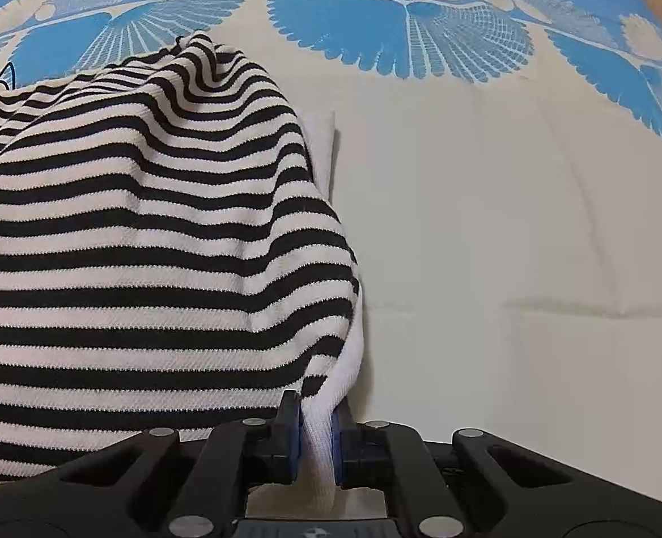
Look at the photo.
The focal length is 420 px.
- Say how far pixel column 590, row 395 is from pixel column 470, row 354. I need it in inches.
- Somewhere around 2.9 inches.
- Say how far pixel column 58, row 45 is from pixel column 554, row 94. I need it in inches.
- Somewhere around 18.6 inches.
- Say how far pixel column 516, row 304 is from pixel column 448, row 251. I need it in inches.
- Somewhere around 1.8 inches.
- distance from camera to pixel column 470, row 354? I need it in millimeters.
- The camera is 195 millimeters from pixel column 470, row 354.
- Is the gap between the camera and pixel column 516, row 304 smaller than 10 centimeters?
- No.
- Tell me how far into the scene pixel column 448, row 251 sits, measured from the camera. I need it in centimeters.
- I'd say 22.3 centimeters.
